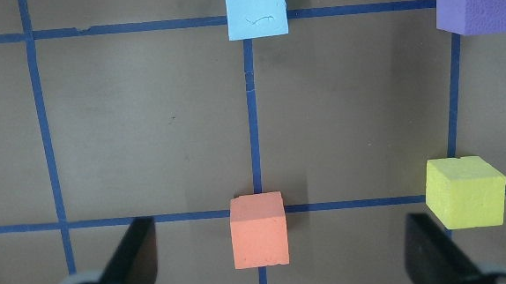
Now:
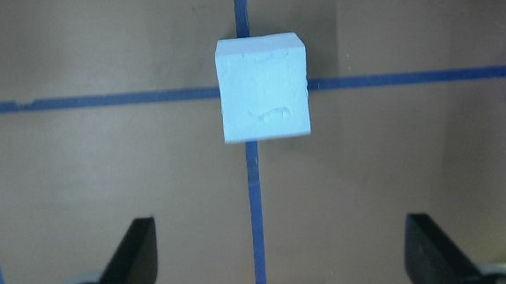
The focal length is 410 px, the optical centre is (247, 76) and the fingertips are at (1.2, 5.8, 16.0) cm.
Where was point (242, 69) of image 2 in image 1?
out of view
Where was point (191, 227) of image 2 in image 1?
[203, 127]
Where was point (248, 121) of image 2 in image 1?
[245, 25]
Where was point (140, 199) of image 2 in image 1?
[165, 105]
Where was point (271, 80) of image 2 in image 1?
out of view
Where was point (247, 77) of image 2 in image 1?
out of view
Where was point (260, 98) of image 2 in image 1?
[253, 9]
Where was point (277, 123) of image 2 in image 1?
[265, 26]
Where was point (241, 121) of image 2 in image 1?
[241, 25]
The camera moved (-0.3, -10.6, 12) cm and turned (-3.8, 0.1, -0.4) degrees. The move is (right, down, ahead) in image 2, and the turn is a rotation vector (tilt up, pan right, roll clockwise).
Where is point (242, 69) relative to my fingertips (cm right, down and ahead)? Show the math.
Match in image 1: out of view, so can't triangulate
Estimated depth ≈ 26.7 cm
Right of the camera = (x − centre x) × depth / focal length = (242 − 247) × 26.7 / 410 = -0.3 cm
Down from the camera = (y − centre y) × depth / focal length = (69 − 76) × 26.7 / 410 = -0.5 cm
From the fingertips = (right, down, depth) − fingertips = (-0.3, -0.5, 26.7) − (1.2, 5.8, 16.0) = (-1.5, -6.3, 10.7) cm
Would closing now pinch that exact spot? no
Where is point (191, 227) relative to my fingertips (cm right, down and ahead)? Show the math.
Match in image 1: (203, 127)
Lens distortion: small
Corrected for the turn = (203, 127) rotated by (3.8, -0.1, 0.4) degrees = (202, 99)
Shift in y = 99 − 227 = -128 px
Pixels from centre = 99 − 76 = 23 px
Depth = (focal length × move down − pixels from centre × move ahead) / shift = (410 × (-10.6) − 23 × 12) / (-128) = (-4346 − 276) / (-128) = -4622 / (-128) = 36.1 cm
Right of the camera = (x − centre x) × depth / focal length = (191 − 247) × 36.1 / 410 = -4.9 cm
Down from the camera = (y − centre y) × depth / focal length = (227 − 76) × 36.1 / 410 = 13.3 cm
From the fingertips = (right, down, depth) − fingertips = (-4.9, 13.3, 36.1) − (1.2, 5.8, 16.0) = (-6.1, 7.5, 20.1) cm
Would closing now pinch that exact spot? no
